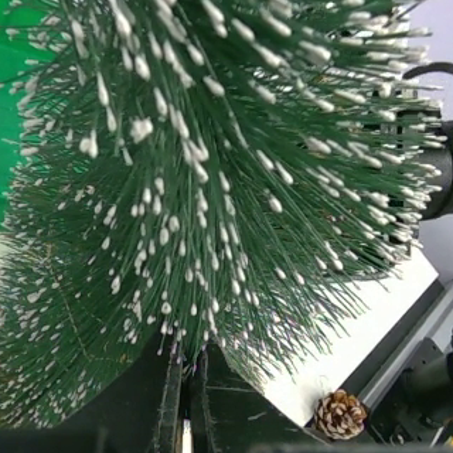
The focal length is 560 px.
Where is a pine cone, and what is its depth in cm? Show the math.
Position in the image: (339, 418)
Edges: (317, 404), (363, 427)
Size in pixels = √((363 - 317)² + (427 - 404)²) = 51 px
True size ≈ 4.5 cm
Distance = focal length × true size / size in pixels = 560 × 4.5 / 51 = 49.4 cm
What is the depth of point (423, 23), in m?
0.754
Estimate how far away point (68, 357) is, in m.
0.168
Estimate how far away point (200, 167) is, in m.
0.110
